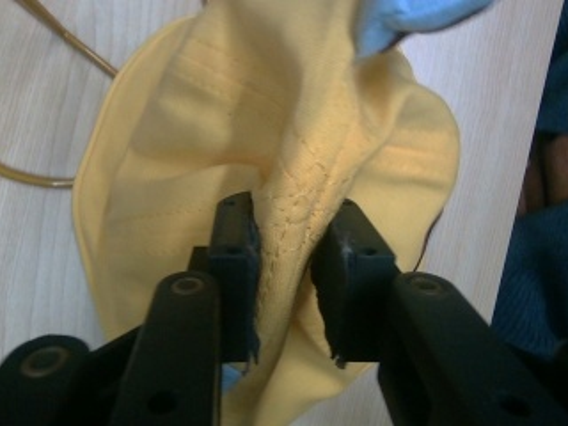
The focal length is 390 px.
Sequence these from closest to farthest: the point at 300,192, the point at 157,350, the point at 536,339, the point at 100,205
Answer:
the point at 157,350
the point at 300,192
the point at 100,205
the point at 536,339

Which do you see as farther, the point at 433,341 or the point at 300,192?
the point at 300,192

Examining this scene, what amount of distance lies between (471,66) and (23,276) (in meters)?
0.267

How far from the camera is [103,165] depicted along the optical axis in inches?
7.37

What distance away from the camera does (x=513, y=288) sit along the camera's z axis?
251 millimetres

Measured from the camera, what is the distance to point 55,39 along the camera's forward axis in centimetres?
19.2

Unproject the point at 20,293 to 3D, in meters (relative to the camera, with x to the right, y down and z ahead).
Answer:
(-0.139, 0.043, 0.190)

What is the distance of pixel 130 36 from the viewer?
0.197 meters

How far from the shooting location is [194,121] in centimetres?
11.9

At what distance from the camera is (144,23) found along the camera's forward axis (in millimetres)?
198

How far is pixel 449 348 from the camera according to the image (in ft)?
0.193

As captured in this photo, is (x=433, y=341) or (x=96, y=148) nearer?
(x=433, y=341)

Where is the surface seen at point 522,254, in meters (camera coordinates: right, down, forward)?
(0.150, 0.026, 0.257)

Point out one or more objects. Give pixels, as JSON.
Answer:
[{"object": "yellow cap", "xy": [245, 114]}]

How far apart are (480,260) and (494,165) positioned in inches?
2.07

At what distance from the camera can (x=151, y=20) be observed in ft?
0.651

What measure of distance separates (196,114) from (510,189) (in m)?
0.187

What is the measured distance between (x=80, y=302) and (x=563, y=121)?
0.971 ft
